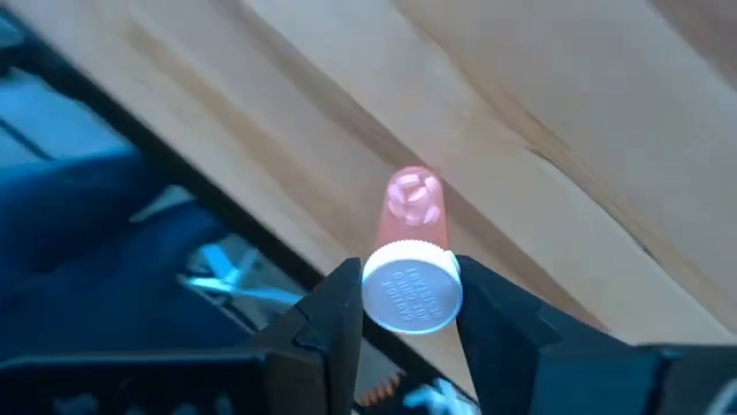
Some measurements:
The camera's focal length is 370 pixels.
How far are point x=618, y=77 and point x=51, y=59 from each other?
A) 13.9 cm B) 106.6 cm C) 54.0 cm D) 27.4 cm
D
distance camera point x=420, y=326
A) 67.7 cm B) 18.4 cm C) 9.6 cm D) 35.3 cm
C
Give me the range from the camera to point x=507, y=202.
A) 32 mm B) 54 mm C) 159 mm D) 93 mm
C
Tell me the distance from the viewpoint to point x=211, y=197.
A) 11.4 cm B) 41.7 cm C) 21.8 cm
C
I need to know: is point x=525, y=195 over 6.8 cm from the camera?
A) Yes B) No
A
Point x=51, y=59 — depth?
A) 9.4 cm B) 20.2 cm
B
